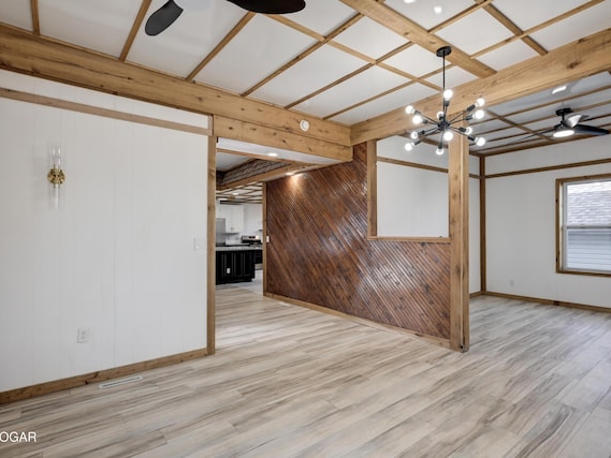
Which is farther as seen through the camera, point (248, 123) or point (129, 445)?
point (248, 123)

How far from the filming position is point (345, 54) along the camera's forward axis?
3013 millimetres

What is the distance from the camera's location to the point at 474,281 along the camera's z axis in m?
6.82

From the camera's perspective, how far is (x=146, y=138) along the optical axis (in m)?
3.24

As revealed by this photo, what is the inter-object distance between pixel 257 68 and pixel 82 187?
1.99m

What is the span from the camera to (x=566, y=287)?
588 centimetres

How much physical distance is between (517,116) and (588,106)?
31.3 inches

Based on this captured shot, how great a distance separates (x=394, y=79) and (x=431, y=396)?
308 cm

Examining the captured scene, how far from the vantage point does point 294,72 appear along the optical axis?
11.0 feet

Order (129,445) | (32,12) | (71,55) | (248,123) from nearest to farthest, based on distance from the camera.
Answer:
(129,445) → (32,12) → (71,55) → (248,123)

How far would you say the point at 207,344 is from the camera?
3.59 m

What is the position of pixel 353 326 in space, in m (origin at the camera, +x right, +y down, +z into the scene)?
(0.70, 1.42, 4.76)

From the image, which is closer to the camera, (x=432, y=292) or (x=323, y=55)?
(x=323, y=55)

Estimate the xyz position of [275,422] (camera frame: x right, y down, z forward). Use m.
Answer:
(-0.21, 1.37, 2.32)

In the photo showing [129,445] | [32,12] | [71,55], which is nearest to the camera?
[129,445]

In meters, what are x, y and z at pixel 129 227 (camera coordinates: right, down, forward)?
(-1.71, -0.01, 3.14)

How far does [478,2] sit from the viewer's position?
2387 millimetres

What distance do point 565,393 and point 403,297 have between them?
74.8 inches

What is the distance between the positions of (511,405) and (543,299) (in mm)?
4559

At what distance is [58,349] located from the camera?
2.75 m

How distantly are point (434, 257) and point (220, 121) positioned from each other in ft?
9.95

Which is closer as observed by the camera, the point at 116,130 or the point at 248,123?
the point at 116,130

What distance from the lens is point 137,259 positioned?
10.4 feet
